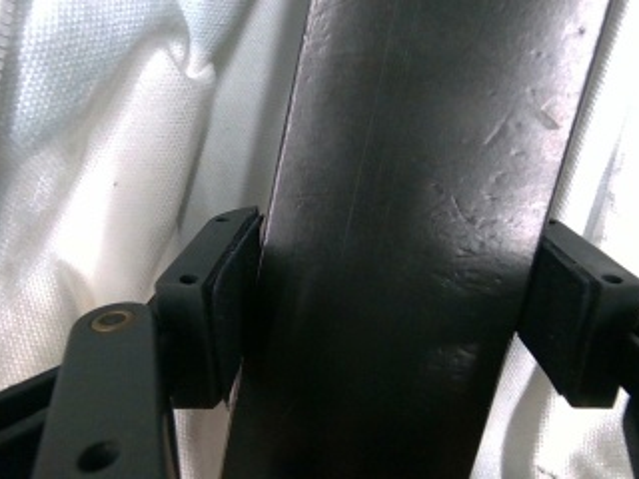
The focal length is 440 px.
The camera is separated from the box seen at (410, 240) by 7.5cm.
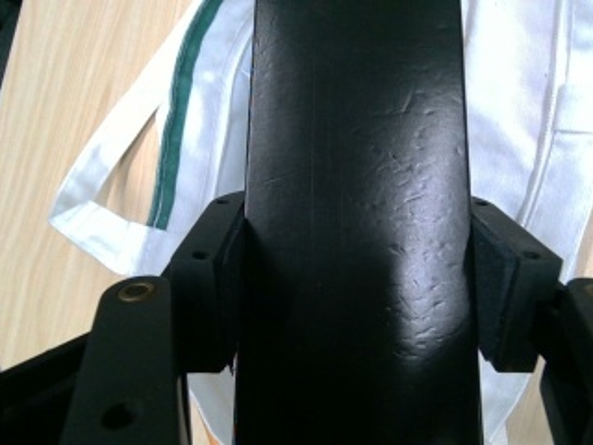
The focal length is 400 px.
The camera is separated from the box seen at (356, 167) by 9.3cm.
